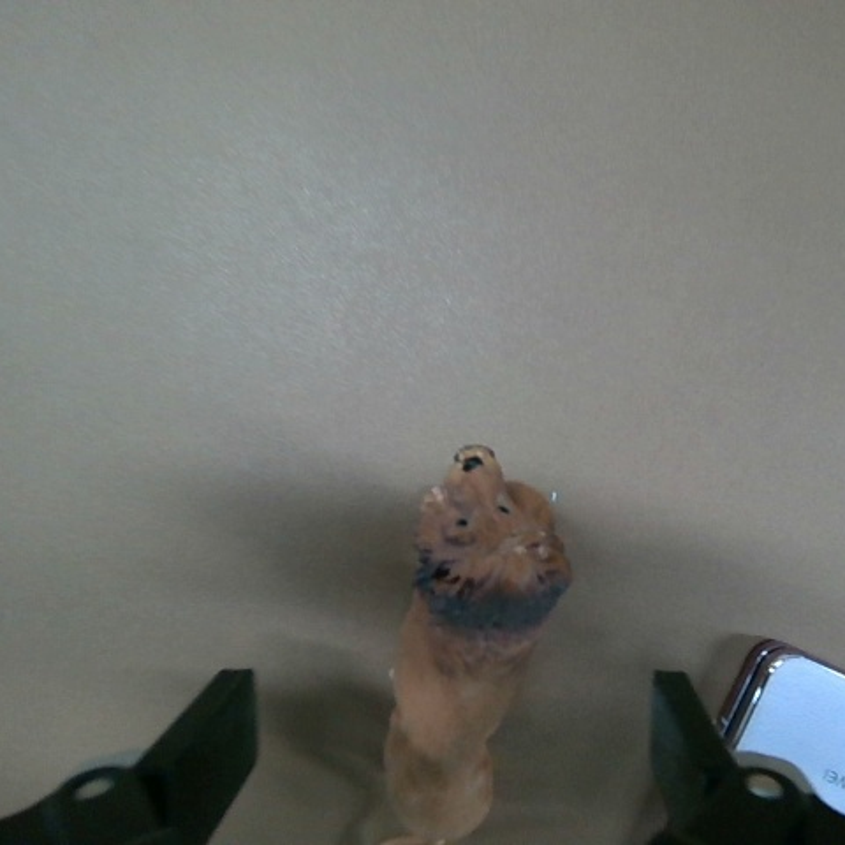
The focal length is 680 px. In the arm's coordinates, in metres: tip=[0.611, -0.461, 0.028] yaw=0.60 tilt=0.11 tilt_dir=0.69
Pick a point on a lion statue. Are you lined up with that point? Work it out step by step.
Lion statue: pixel (467, 676)
Spot straight below the gripper: (455, 688)
Offset right in the picture ≈ 0.002 m
Offset up in the picture ≈ 0.011 m
Picture right, in the arm's axes = (cos(yaw), sin(yaw)) = (cos(0.60), sin(0.60)) = (0.825, 0.565)
Picture up, in the arm's axes = (-sin(yaw), cos(yaw)) = (-0.565, 0.825)
Move = offset right · picture right + offset up · picture up = 0.002 · (0.825, 0.565) + 0.011 · (-0.565, 0.825) = (-0.005, 0.010) m
Target = tip + move = (0.611, -0.461) + (-0.005, 0.010) = (0.606, -0.451) m
Distance to move = √((-0.005)² + 0.010²) = 0.011 m
Lined up (within 0.02 m)? 0.011 < 0.02, so yes
